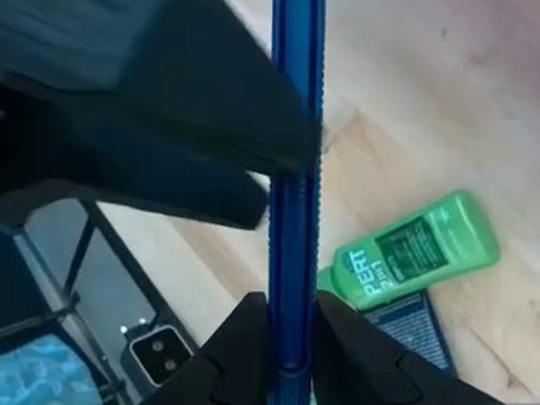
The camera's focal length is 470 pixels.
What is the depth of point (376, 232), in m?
0.241
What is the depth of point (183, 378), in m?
0.067
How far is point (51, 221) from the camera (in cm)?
247.3
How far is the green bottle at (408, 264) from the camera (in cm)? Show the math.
Real span ≈ 3.4 cm
Edge pixels: (389, 225), (420, 288)
Span in pixels = sqrt((420 - 389)^2 + (288 - 225)^2) = 70 px
Depth = focal length * real span / span in pixels = 470 * 3.4 / 70 = 22.8 cm
